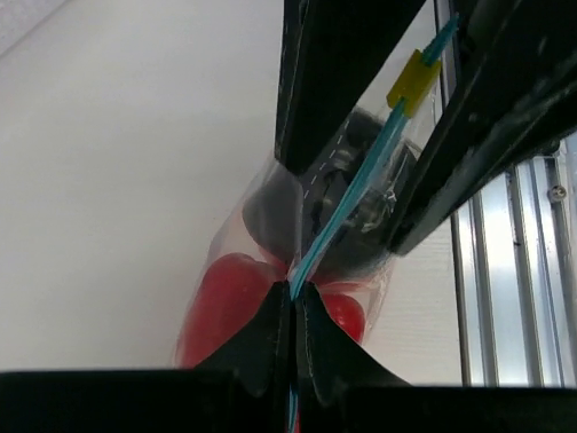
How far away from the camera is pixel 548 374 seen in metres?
0.288

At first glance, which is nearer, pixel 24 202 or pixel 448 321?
pixel 448 321

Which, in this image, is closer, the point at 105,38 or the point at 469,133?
the point at 469,133

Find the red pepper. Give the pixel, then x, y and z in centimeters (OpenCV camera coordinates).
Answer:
(219, 305), at (-2.5, 3.2, 15.8)

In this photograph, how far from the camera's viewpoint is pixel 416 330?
29.9cm

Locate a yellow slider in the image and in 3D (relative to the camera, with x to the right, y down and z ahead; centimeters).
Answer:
(412, 79), at (3.1, -3.4, 11.2)

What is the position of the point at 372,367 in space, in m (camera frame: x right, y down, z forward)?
(0.015, 0.028, 0.080)

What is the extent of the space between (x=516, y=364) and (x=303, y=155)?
24.9 cm

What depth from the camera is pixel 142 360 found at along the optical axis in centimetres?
29.2

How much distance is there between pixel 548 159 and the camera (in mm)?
335

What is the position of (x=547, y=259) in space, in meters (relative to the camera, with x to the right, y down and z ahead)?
(0.184, 0.030, 0.312)

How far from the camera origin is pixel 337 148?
14.6 centimetres

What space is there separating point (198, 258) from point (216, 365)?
24.0 centimetres

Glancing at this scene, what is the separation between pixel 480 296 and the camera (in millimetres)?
305

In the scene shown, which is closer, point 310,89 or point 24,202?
point 310,89

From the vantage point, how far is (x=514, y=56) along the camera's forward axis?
0.071 meters

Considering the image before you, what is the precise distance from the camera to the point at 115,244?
12.51 inches

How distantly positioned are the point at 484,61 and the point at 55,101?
1.185ft

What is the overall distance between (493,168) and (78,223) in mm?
298
